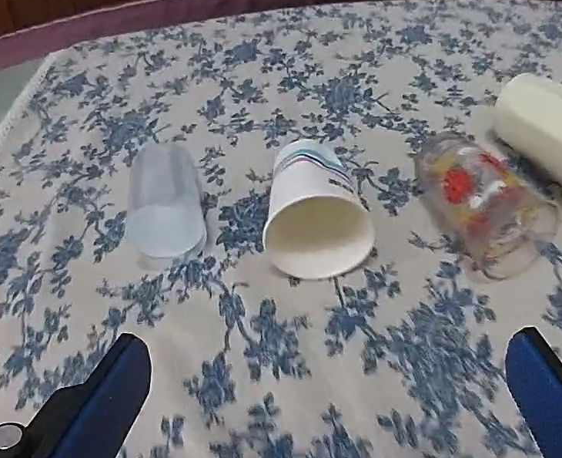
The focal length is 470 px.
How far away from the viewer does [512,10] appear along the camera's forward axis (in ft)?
2.138

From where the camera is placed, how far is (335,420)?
0.823ft

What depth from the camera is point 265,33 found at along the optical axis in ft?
2.053

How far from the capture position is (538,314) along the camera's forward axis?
279 mm

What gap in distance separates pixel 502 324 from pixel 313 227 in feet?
0.456

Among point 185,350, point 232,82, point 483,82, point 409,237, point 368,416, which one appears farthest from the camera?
point 232,82

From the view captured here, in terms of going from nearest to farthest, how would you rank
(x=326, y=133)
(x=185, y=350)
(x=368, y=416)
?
(x=368, y=416) → (x=185, y=350) → (x=326, y=133)

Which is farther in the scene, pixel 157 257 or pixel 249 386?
pixel 157 257

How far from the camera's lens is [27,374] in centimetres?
28.7

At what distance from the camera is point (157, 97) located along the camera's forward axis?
53.0 cm

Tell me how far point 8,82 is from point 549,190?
0.754m

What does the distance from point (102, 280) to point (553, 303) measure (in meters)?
0.327

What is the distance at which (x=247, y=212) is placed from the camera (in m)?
0.377

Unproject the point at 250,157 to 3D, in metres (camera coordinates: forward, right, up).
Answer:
(0.429, -0.028, 0.065)

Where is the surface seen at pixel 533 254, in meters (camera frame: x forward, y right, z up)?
(0.311, 0.184, -0.020)

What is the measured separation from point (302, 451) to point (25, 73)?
2.286ft

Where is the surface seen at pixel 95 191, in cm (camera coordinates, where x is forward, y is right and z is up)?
(41.7, -17.3, 3.3)

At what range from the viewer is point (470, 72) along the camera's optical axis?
504 millimetres

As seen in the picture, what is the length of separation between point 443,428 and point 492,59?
0.472 metres

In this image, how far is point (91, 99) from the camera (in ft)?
1.801

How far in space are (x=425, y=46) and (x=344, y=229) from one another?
1.241 ft

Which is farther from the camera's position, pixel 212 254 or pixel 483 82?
pixel 483 82

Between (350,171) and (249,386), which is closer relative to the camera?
(249,386)
